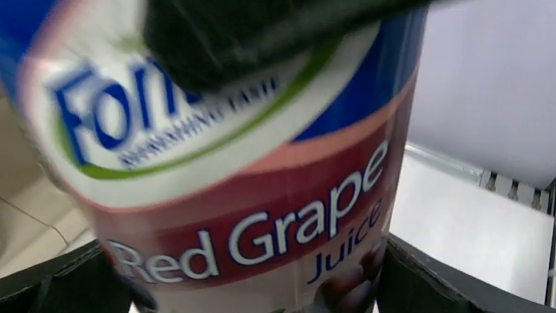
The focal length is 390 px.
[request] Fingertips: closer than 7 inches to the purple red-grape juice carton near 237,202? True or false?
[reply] true
